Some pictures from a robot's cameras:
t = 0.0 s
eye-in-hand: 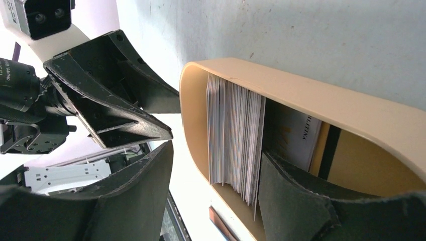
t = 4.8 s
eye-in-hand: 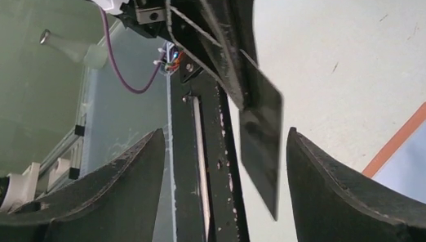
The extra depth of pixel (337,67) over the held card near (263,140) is 19 centimetres.
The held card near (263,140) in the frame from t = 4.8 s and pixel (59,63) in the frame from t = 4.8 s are 162 centimetres apart.
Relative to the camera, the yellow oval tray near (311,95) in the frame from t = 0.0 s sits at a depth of 10 centimetres.
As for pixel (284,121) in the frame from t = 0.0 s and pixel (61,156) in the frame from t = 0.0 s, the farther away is pixel (61,156) in the frame from t = 0.0 s.
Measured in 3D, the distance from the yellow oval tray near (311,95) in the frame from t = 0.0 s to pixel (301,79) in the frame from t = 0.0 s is 3 centimetres.
